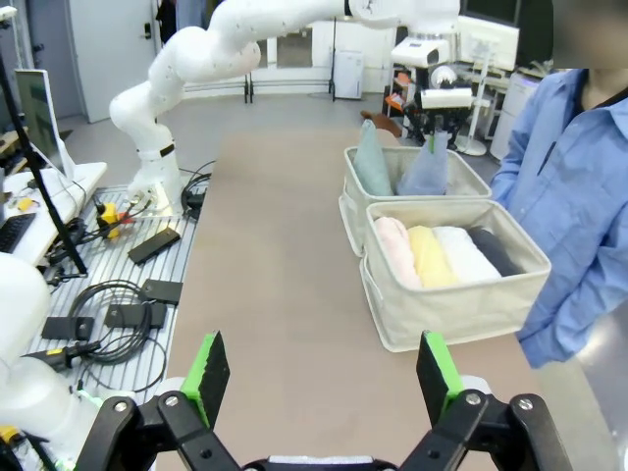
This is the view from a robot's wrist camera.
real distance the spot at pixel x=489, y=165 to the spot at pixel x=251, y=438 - 3289mm
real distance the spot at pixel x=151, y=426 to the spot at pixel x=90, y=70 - 4779mm
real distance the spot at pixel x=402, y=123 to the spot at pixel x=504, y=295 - 3253mm
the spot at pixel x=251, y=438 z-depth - 432mm
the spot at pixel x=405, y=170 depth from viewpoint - 826mm
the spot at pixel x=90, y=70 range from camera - 3372mm
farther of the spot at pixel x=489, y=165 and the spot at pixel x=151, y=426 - the spot at pixel x=489, y=165
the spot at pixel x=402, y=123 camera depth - 3407mm
